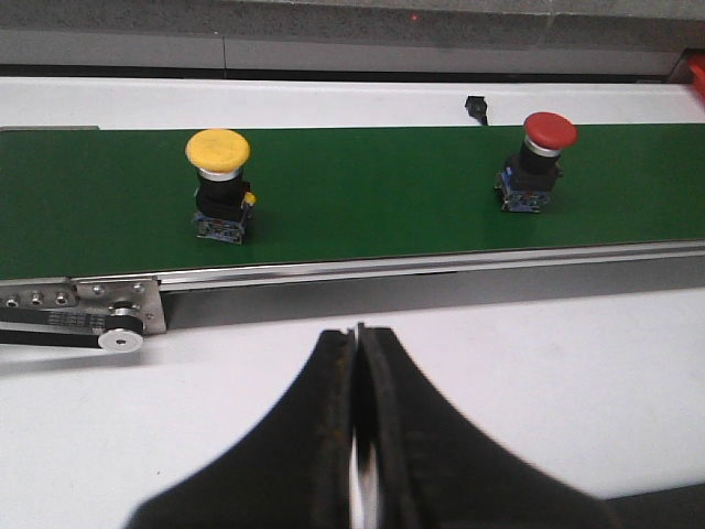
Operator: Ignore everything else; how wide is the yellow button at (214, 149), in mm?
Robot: 38 mm
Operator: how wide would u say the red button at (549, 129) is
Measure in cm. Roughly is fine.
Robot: It's about 4 cm across.
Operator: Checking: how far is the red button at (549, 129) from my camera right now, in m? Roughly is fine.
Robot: Roughly 0.39 m from the viewpoint.
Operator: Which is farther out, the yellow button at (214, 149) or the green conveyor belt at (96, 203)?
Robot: The green conveyor belt.
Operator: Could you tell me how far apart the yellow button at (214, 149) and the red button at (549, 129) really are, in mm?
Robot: About 236 mm.
